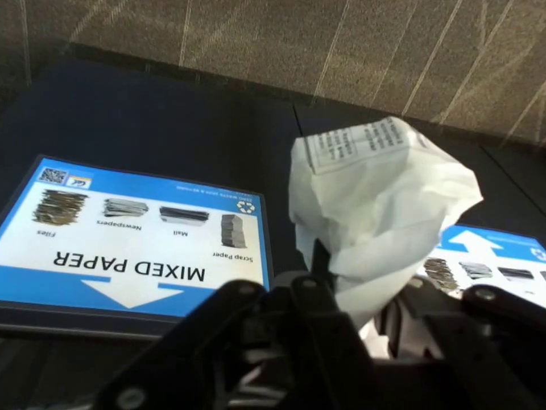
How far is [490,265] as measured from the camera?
0.590 m

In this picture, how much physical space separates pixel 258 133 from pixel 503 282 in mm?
443

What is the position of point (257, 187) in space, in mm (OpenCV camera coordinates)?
(-23, -25, 605)

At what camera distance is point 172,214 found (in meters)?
0.510

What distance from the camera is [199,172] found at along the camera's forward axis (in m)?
0.594

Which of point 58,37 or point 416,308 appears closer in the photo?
point 416,308

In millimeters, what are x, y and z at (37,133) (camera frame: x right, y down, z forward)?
(-323, -98, 569)

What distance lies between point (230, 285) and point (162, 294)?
12.44 inches

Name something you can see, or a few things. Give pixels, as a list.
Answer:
- tissue (378,193)

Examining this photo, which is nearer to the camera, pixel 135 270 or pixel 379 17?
pixel 135 270

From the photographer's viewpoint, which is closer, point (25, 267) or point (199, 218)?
point (25, 267)

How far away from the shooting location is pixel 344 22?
0.865 m

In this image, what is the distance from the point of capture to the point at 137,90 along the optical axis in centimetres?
75.0

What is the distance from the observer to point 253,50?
0.890m

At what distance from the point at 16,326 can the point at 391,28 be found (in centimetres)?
84.6

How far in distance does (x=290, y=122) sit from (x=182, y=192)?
342 mm

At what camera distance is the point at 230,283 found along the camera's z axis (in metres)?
0.122

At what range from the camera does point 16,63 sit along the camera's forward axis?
2.920 feet
